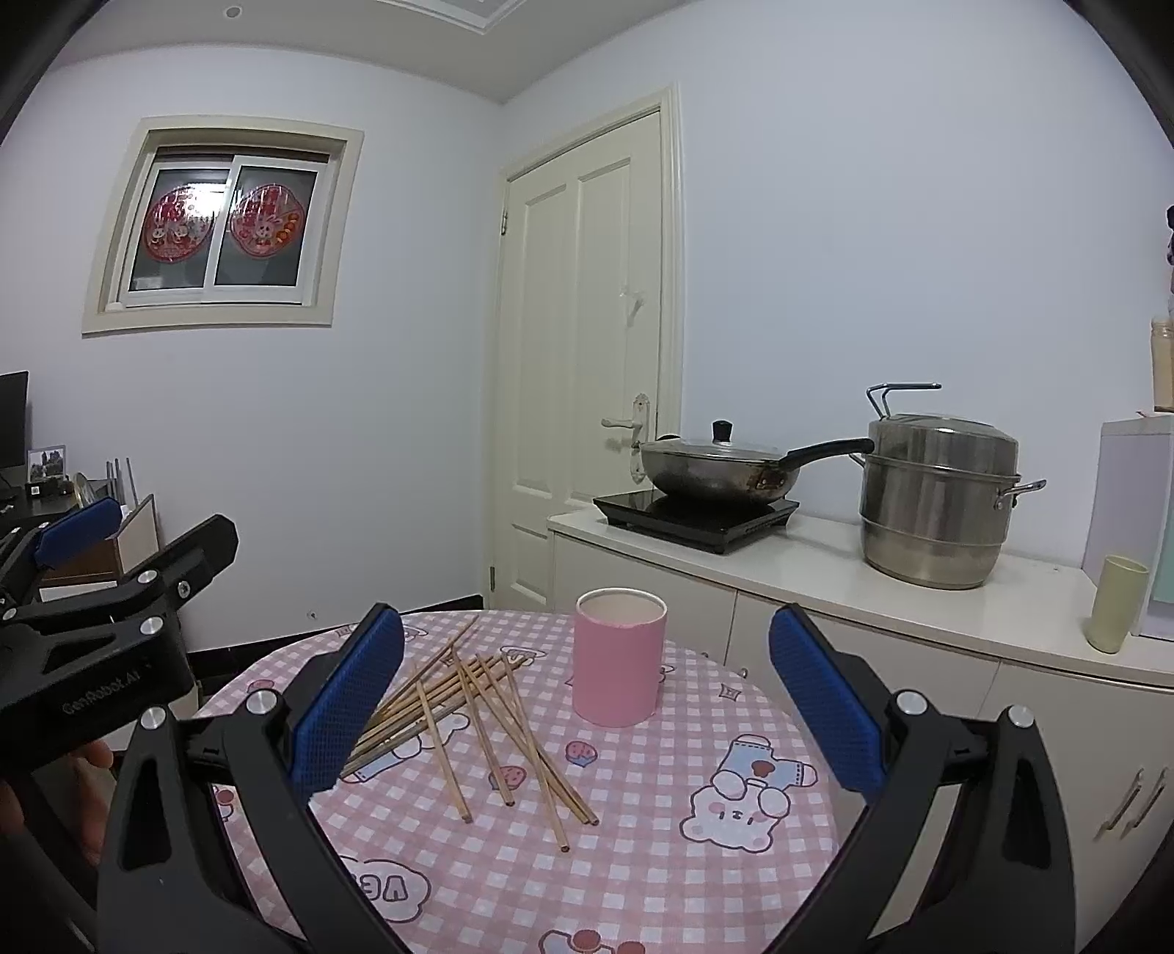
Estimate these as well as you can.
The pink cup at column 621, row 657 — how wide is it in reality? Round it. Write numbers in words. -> Eight centimetres
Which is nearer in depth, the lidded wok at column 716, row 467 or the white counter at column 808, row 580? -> The white counter
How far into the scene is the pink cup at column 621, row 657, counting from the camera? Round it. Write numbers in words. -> Thirty-five centimetres
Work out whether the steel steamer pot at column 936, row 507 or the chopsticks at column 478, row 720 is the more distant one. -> The steel steamer pot
